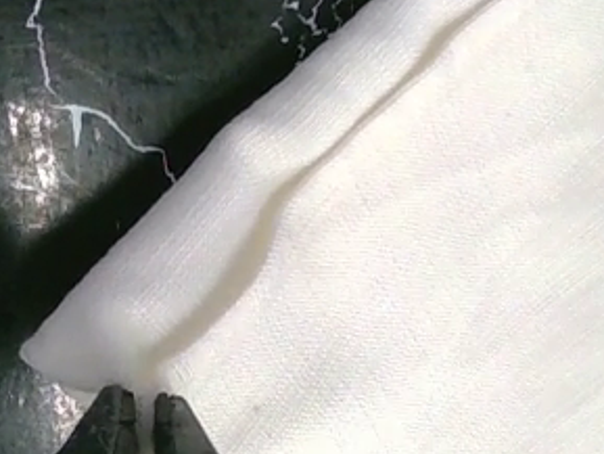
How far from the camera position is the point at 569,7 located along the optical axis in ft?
0.695

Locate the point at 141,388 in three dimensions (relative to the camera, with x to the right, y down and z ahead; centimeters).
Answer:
(-3.4, 3.4, 17.0)

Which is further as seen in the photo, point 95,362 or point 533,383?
point 533,383

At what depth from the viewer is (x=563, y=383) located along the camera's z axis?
0.790 feet

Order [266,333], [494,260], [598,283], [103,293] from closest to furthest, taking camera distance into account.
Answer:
[103,293], [266,333], [494,260], [598,283]

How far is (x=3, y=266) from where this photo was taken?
0.543 feet

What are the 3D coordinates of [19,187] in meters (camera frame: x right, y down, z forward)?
(-0.058, -0.009, 0.164)

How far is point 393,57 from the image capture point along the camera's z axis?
0.185 metres

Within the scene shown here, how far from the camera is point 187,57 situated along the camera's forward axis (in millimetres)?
176

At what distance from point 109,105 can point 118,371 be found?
5.6cm

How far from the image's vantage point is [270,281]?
0.607 ft

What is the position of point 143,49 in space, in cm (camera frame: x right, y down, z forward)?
(-3.3, -3.7, 17.1)

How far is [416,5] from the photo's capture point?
18.6 cm

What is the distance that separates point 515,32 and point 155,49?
0.282ft

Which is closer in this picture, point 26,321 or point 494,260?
point 26,321

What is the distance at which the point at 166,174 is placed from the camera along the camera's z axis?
0.178m

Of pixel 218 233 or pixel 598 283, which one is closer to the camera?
pixel 218 233

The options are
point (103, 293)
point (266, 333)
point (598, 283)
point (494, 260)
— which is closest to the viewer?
point (103, 293)

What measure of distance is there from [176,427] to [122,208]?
0.202 ft

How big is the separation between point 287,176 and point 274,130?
0.011m

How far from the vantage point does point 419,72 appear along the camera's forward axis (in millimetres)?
193

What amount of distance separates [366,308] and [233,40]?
2.77 inches

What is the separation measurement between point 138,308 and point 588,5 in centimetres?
13.2
